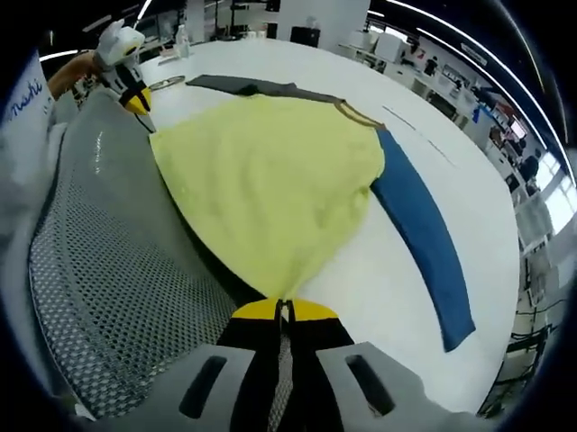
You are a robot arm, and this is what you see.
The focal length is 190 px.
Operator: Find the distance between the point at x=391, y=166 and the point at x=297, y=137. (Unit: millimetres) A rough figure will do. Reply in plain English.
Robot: Somewhere around 176 mm.
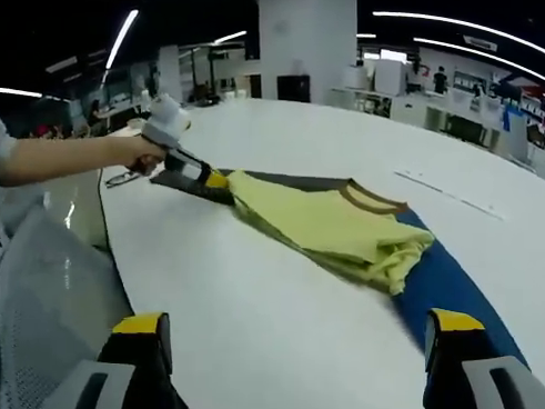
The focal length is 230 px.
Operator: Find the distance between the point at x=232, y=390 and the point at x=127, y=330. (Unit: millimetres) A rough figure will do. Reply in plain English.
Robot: Somewhere around 139 mm.
